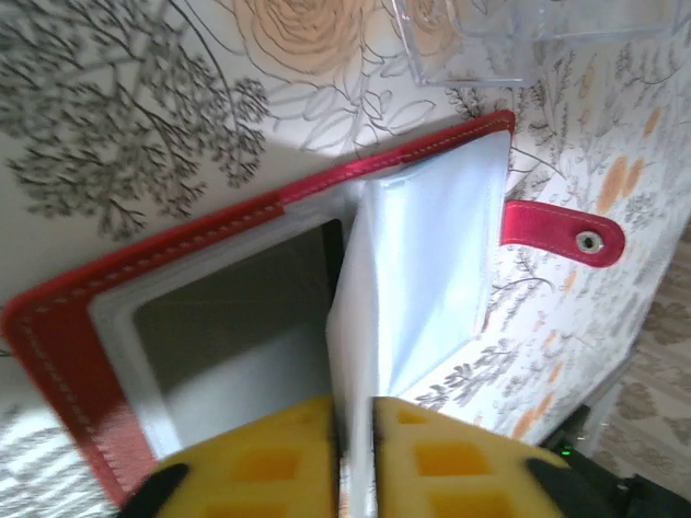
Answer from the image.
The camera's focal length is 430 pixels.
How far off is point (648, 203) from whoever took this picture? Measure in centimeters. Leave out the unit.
35.8
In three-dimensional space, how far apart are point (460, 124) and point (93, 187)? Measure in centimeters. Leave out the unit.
11.0
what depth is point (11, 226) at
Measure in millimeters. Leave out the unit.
71
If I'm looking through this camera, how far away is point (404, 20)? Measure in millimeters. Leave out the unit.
111
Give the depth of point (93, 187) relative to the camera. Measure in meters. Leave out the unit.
0.077
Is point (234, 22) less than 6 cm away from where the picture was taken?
no
